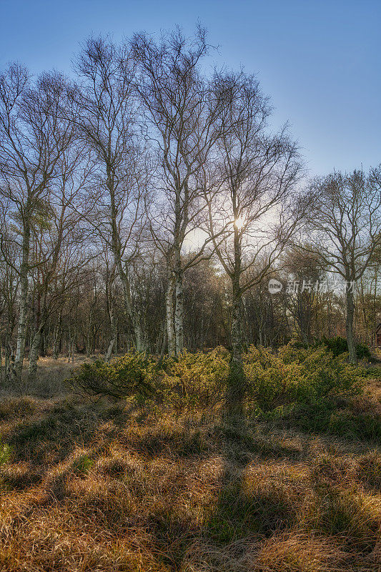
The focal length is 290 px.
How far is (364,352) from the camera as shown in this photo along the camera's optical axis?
53.6ft

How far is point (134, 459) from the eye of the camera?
3.38 metres

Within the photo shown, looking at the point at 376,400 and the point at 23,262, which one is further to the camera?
the point at 23,262

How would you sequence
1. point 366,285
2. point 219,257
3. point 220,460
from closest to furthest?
point 220,460, point 219,257, point 366,285

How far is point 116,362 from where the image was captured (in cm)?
576

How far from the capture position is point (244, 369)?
5.95 meters

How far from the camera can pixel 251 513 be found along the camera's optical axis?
265 centimetres

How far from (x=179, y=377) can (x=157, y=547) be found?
2.58m

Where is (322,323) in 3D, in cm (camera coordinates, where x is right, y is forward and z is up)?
(1202, 2641, -341)

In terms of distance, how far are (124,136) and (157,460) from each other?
9.32 m

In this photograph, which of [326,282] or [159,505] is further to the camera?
[326,282]

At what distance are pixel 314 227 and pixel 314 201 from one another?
3.57 m

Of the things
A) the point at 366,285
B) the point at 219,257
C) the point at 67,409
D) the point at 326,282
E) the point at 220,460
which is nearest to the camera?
the point at 220,460

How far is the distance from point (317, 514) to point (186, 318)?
20611mm

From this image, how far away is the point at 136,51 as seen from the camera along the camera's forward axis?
24.3 feet

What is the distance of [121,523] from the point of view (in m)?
2.46

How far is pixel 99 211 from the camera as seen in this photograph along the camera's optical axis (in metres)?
9.56

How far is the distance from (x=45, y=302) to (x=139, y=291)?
1038cm

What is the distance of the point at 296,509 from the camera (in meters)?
2.67

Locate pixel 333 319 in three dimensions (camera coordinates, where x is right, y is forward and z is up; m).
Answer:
(13.92, 28.28, -3.24)

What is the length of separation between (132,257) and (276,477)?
1016 centimetres

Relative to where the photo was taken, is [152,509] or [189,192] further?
[189,192]

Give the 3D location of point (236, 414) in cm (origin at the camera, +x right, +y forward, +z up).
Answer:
(80, 507, -224)
